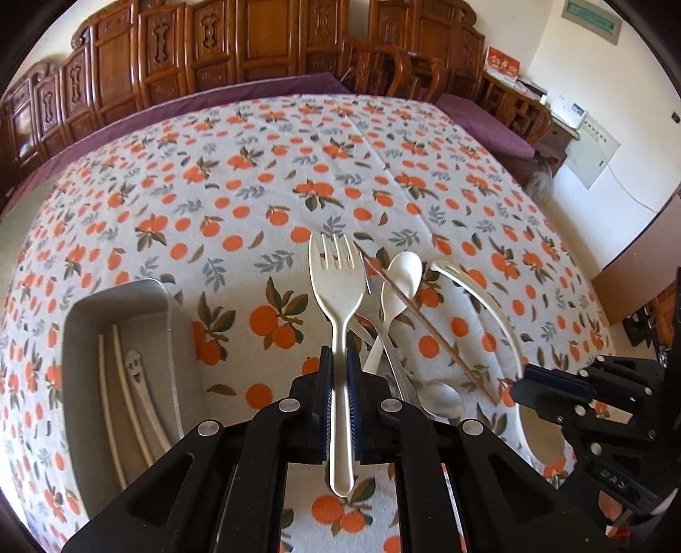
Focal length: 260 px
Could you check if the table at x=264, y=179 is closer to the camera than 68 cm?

Yes

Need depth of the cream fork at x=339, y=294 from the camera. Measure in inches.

4.5 in

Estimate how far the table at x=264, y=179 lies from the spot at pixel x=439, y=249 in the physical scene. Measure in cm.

23.0 cm

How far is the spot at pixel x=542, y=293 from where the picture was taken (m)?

0.272 m

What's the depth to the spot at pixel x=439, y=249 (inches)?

10.9 in

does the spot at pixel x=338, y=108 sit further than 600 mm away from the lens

No

